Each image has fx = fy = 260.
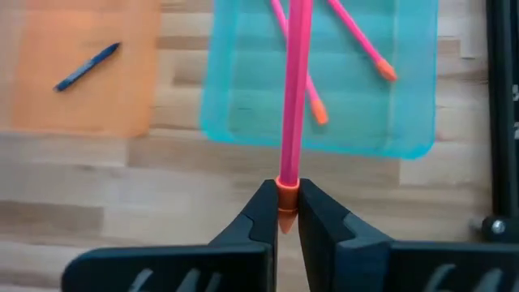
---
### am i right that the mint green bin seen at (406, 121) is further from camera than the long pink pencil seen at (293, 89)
Yep

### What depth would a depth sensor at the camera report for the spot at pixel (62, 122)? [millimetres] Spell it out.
Two hundred ninety-six millimetres

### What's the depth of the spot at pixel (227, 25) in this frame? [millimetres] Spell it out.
Two hundred ninety-five millimetres

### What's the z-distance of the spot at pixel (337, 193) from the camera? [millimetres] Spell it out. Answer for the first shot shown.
Two hundred sixty-eight millimetres

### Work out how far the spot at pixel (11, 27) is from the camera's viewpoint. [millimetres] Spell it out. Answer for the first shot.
Three hundred thirteen millimetres

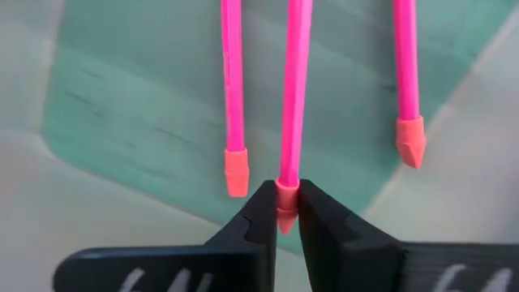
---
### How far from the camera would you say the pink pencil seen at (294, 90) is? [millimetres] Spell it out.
Ninety-one millimetres

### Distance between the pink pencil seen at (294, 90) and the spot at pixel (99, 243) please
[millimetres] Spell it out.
One hundred forty-three millimetres

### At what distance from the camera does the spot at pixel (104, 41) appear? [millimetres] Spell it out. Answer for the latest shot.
One hundred thirteen millimetres

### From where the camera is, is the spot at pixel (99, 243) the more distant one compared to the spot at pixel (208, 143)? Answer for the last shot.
Yep

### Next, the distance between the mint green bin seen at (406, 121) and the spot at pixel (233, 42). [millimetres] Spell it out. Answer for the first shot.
Two hundred three millimetres

